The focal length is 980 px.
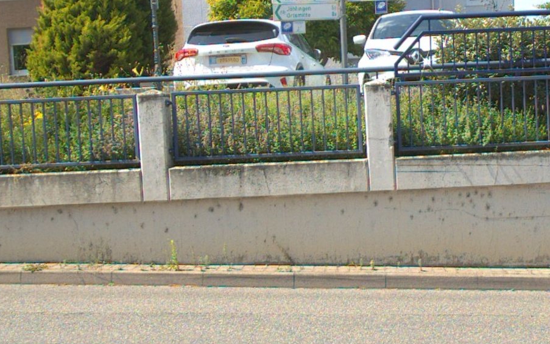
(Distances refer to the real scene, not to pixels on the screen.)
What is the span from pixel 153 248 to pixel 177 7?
70.6ft

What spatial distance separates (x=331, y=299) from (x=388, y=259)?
1473 mm

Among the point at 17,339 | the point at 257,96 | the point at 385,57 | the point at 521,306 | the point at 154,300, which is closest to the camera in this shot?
the point at 17,339

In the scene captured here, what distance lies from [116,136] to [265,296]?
2.67 meters

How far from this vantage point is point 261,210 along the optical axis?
444 inches

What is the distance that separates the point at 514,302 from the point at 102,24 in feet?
63.0

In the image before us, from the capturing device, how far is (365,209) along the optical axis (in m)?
11.2

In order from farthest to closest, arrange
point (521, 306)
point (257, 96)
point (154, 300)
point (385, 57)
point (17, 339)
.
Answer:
point (385, 57)
point (257, 96)
point (154, 300)
point (521, 306)
point (17, 339)

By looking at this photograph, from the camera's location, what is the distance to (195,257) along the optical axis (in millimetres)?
11337

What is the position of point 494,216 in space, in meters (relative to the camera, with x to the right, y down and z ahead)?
(2.49, 0.48, 10.98)

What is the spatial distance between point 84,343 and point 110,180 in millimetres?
3762

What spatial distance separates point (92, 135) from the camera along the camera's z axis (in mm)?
11748

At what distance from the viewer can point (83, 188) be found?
1145 cm

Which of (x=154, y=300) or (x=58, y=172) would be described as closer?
(x=154, y=300)

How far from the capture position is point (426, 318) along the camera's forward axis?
28.6ft

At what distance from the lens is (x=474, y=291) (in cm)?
1031

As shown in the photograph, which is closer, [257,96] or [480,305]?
[480,305]

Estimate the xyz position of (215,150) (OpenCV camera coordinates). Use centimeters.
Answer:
(-67, -23, 1142)

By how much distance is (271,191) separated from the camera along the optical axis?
440 inches

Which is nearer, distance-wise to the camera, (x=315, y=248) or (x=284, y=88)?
(x=315, y=248)

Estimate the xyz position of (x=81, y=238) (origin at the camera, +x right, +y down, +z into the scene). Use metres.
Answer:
(-2.18, 0.72, 11.58)

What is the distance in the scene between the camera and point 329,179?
11039 mm

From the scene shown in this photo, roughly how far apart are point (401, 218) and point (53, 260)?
3.99m
